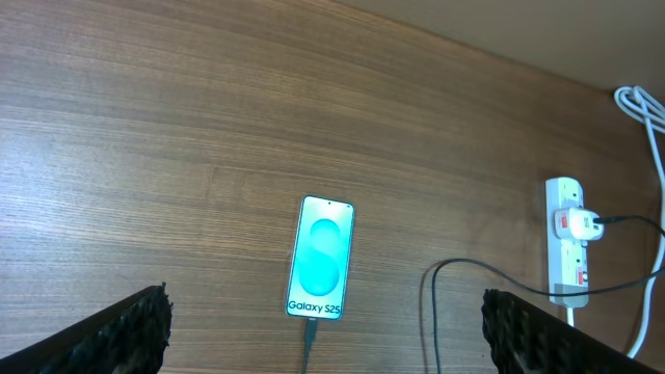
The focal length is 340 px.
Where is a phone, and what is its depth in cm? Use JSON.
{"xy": [322, 250], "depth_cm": 42.3}
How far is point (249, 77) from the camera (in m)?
0.45
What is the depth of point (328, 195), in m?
0.45
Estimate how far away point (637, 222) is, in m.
0.63
